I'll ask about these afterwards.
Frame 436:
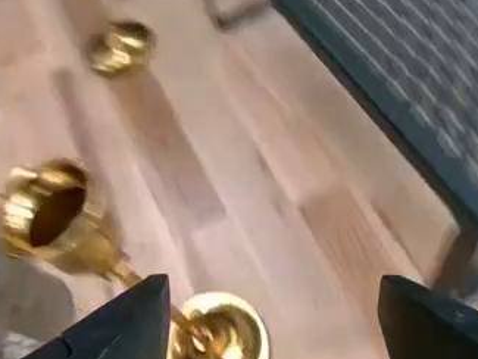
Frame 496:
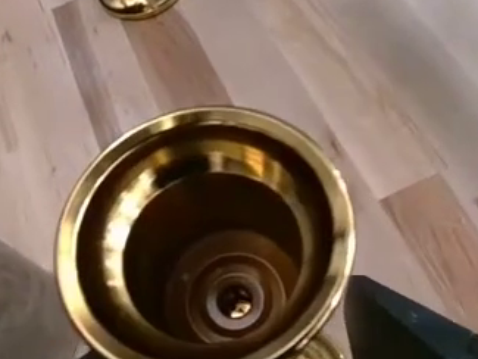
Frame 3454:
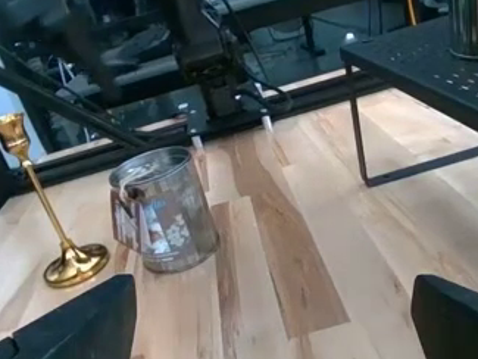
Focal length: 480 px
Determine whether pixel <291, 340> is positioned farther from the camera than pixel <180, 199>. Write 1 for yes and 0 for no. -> 0
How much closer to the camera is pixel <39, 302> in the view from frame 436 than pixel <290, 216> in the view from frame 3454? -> 0.166 m
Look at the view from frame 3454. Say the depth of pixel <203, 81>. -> 0.698 m
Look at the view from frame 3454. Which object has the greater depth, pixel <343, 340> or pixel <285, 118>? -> pixel <285, 118>
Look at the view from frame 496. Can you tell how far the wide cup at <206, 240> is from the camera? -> 0.091 m
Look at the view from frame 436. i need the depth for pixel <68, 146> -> 0.406 m
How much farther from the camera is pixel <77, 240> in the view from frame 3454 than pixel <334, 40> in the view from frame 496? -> 0.223 m
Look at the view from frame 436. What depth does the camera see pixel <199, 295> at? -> 0.311 m
